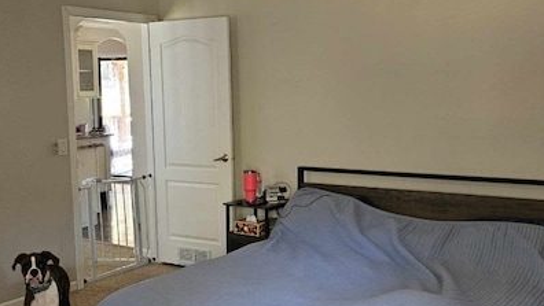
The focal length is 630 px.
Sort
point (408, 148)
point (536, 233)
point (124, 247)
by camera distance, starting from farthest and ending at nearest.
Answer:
point (124, 247)
point (408, 148)
point (536, 233)

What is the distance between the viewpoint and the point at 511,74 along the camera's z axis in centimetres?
376

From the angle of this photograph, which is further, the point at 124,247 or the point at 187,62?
the point at 124,247

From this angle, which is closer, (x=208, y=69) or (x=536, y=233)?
(x=536, y=233)

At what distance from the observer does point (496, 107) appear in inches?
151

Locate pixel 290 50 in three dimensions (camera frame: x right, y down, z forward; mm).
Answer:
(140, -769, 4673)

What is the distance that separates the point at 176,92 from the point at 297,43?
1154 millimetres

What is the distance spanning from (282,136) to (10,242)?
2.06 metres

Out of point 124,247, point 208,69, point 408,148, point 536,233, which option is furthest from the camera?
point 124,247

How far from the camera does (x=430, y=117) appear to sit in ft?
13.4

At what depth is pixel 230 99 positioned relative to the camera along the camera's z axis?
4.89m

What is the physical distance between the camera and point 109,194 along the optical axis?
7772 millimetres

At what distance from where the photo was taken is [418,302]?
102 inches

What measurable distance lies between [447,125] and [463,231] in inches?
29.0

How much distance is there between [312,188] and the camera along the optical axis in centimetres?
454

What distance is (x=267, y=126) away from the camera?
4880mm

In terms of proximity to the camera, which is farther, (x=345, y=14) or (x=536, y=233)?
(x=345, y=14)

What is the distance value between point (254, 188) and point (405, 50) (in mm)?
1538

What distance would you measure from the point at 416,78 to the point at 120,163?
510cm

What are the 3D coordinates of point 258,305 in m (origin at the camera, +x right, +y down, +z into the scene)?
(-0.06, 0.70, 2.88)

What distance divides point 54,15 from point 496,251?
134 inches

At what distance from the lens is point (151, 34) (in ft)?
17.2

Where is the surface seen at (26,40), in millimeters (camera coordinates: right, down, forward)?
(-1701, -783, 4422)
